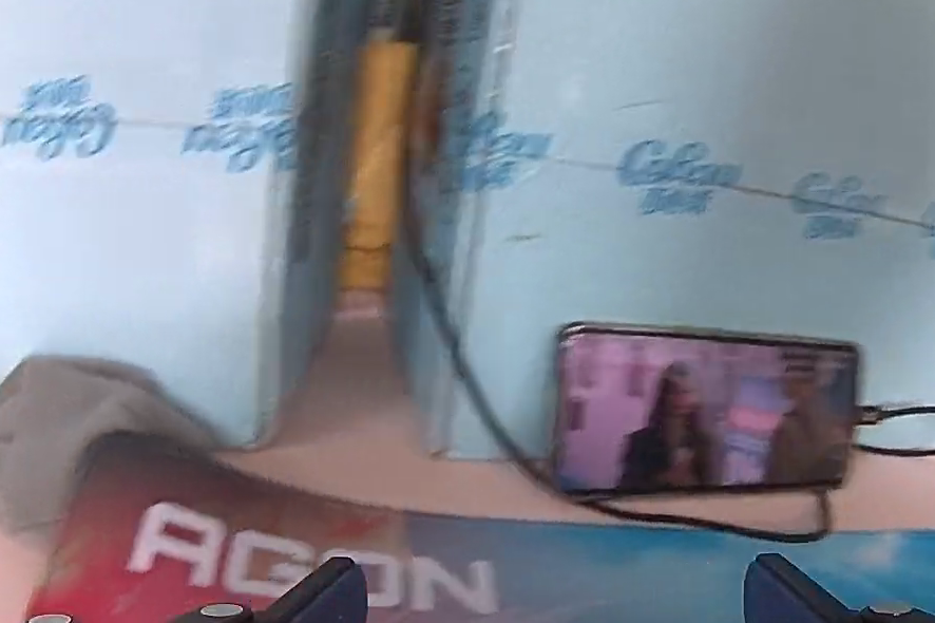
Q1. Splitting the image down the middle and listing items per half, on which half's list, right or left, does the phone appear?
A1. right

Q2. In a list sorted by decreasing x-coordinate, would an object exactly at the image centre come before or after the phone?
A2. after

